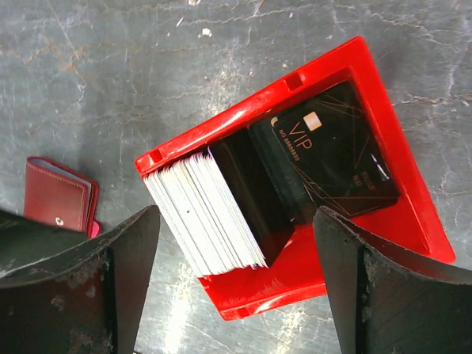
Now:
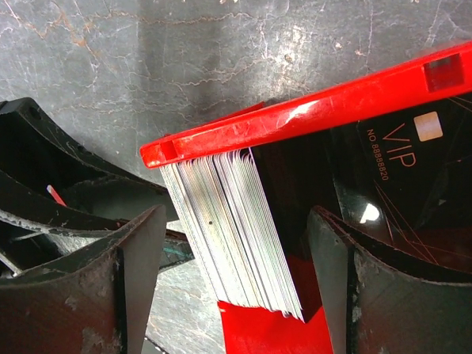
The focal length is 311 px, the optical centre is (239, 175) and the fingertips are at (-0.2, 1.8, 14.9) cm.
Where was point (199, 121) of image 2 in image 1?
[180, 126]
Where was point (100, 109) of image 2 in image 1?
[84, 124]
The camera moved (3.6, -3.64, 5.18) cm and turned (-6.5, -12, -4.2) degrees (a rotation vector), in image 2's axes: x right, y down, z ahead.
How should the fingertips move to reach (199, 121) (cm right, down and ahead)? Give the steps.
Match in image 1: (180, 126)
Lens distortion: small
With the camera's turn undone = (180, 126) rotated by (6.5, 12, 4.2) degrees = (250, 88)
Disparity in x = 250 − 199 = 51 px
Pixels from centre = 250 − 239 = 11 px
Depth = (focal length × move right − pixels from centre × move ahead) ÷ disparity = (311 × 3.6 − 11 × 5.18) ÷ 51 = (1119.6 − 56.98) ÷ 51 = 1062.62 ÷ 51 = 20.8 cm
Right of the camera = (x − centre x) × depth ÷ focal length = (199 − 239) × 20.8 ÷ 311 = -2.7 cm
Down from the camera = (y − centre y) × depth ÷ focal length = (121 − 175) × 20.8 ÷ 311 = -3.6 cm
Offset = (right, down, depth) − fingertips = (-2.7, -3.6, 20.8) − (-0.2, 1.8, 14.9) = (-2.5, -5.4, 5.9) cm
Would the fingertips close on that exact spot? no
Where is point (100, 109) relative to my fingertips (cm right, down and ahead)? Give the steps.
Match in image 1: (84, 124)
Lens distortion: small
With the camera's turn undone = (84, 124) rotated by (6.5, 12, 4.2) degrees = (161, 84)
Disparity in x = 161 − 100 = 61 px
Pixels from centre = 161 − 239 = -78 px
Depth = (focal length × move right − pixels from centre × move ahead) ÷ disparity = (311 × 3.6 − (-78) × 5.18) ÷ 61 = (1119.6 − (-404.04)) ÷ 61 = 1523.64 ÷ 61 = 25.0 cm
Right of the camera = (x − centre x) × depth ÷ focal length = (100 − 239) × 25.0 ÷ 311 = -11.2 cm
Down from the camera = (y − centre y) × depth ÷ focal length = (109 − 175) × 25.0 ÷ 311 = -5.3 cm
Offset = (right, down, depth) − fingertips = (-11.2, -5.3, 25.0) − (-0.2, 1.8, 14.9) = (-11.0, -7.1, 10.1) cm
Would the fingertips close on that exact spot? no
